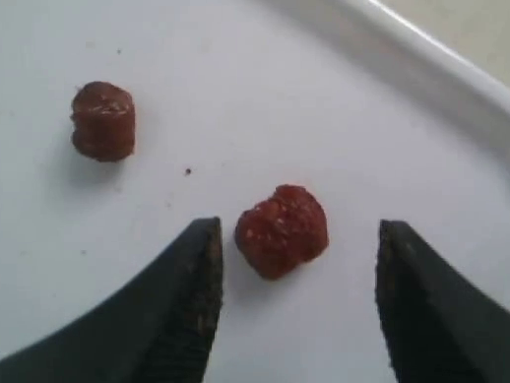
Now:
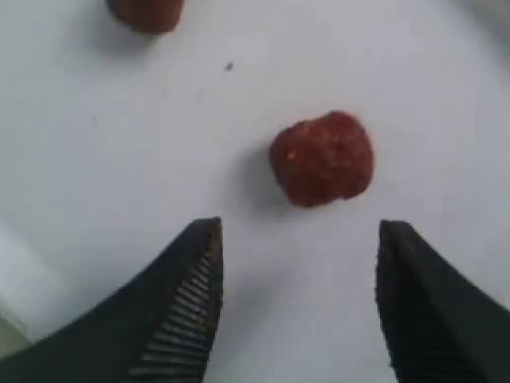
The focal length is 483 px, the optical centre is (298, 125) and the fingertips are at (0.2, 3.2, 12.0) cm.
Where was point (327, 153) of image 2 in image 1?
[278, 223]
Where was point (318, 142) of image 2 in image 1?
[269, 215]
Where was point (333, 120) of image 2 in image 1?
[279, 193]
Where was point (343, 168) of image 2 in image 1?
[294, 233]
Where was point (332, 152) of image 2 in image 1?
[282, 221]
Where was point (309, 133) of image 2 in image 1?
[261, 210]
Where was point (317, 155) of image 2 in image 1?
[270, 227]
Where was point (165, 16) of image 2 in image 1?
[124, 140]
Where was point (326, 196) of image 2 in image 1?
[288, 263]
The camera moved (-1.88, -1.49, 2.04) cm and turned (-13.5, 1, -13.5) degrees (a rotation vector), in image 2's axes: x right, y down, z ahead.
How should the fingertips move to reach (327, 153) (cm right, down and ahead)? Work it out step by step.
In image 1: (278, 223)
Lens distortion: small
Corrected for the turn = (278, 223) rotated by (13.5, -1, 13.5) degrees = (261, 101)
Parallax in x = 261 − 327 = -66 px
Pixels from centre = 261 − 298 = -37 px
Depth = (focal length × move right − pixels from centre × move ahead) ÷ parallax = (483 × (-1.88) − (-37) × 2.04) ÷ (-66) = (-908.04 − (-75.48)) ÷ (-66) = -832.56 ÷ (-66) = 12.6 cm
Right of the camera = (x − centre x) × depth ÷ focal length = (327 − 298) × 12.6 ÷ 483 = 0.8 cm
Down from the camera = (y − centre y) × depth ÷ focal length = (153 − 125) × 12.6 ÷ 483 = 0.7 cm
Offset = (right, down, depth) − fingertips = (0.8, 0.7, 12.6) − (0.2, 3.2, 12.0) = (0.6, -2.5, 0.6) cm
Is that point where the fingertips would close? no
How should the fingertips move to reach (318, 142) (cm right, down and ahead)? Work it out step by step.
In image 1: (269, 215)
Lens distortion: small
Corrected for the turn = (269, 215) rotated by (13.5, -1, 13.5) degrees = (254, 91)
Parallax in x = 254 − 318 = -64 px
Pixels from centre = 254 − 298 = -44 px
Depth = (focal length × move right − pixels from centre × move ahead) ÷ parallax = (483 × (-1.88) − (-44) × 2.04) ÷ (-64) = (-908.04 − (-89.76)) ÷ (-64) = -818.28 ÷ (-64) = 12.8 cm
Right of the camera = (x − centre x) × depth ÷ focal length = (318 − 298) × 12.8 ÷ 483 = 0.5 cm
Down from the camera = (y − centre y) × depth ÷ focal length = (142 − 125) × 12.8 ÷ 483 = 0.5 cm
Offset = (right, down, depth) − fingertips = (0.5, 0.5, 12.8) − (0.2, 3.2, 12.0) = (0.3, -2.7, 0.8) cm
Is that point where the fingertips would close? no
